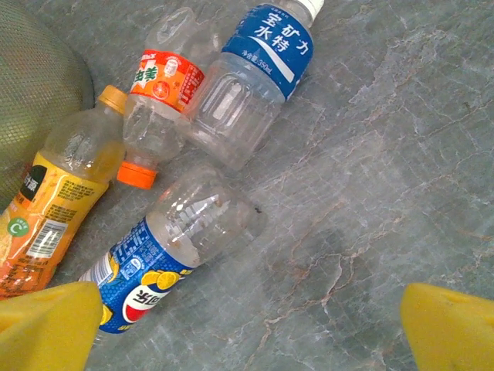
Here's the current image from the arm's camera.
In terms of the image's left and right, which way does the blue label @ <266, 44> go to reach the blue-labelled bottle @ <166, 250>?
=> left
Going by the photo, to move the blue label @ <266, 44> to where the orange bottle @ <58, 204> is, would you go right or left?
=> left
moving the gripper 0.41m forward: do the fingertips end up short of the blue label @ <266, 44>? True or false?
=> False
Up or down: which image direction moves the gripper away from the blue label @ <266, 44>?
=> down
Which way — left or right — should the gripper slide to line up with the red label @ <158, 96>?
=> left
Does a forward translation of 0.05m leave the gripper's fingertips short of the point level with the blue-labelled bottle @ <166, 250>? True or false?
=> True
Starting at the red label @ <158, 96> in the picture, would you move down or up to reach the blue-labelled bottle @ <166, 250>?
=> down
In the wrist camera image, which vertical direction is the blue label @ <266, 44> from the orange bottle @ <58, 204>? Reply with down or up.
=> up
